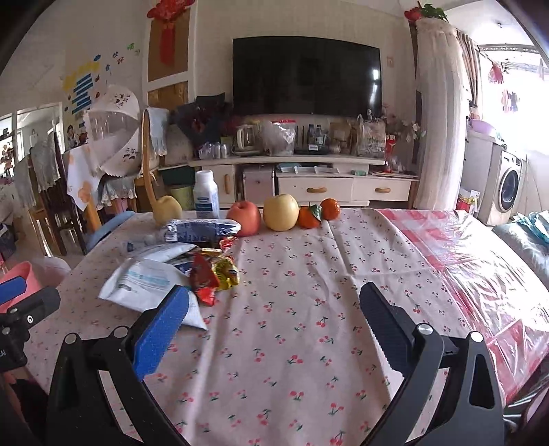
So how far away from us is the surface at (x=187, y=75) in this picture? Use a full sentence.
Along the camera's viewing axis, the surface at (x=187, y=75) is 1296 mm out.

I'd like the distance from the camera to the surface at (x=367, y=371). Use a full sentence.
The depth of the surface at (x=367, y=371) is 176 mm.

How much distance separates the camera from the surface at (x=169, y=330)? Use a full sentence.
The camera sees the surface at (x=169, y=330) at a depth of 78 mm.

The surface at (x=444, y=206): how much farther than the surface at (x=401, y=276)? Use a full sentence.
The depth of the surface at (x=444, y=206) minus the depth of the surface at (x=401, y=276) comes out to 1012 mm.

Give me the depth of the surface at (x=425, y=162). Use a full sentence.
The depth at the surface at (x=425, y=162) is 1320 mm.

